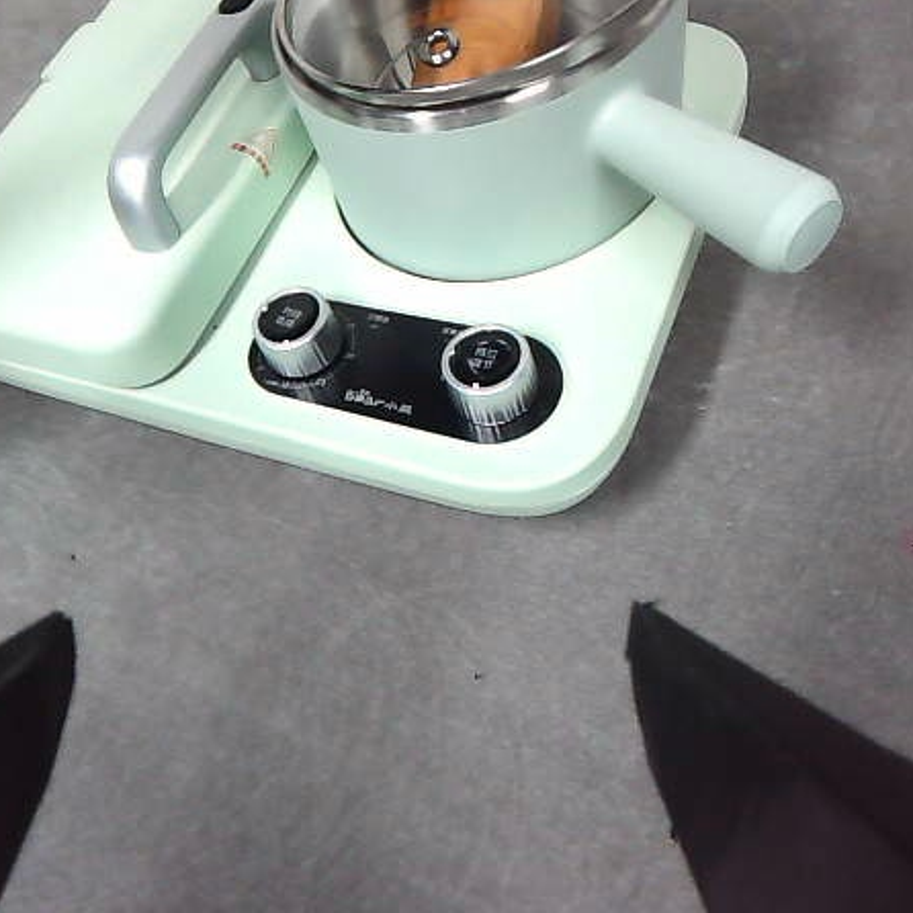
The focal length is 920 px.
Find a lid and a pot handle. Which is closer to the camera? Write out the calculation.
Lid: pixel (441, 21), depth ≈ 35.0 cm
Pot handle: pixel (776, 211), depth ≈ 27.5 cm
Compare the depths: 27.5 < 35.0
Answer: pot handle
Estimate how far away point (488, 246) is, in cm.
36.0
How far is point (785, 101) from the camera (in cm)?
45.7
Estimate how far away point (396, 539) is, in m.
0.389
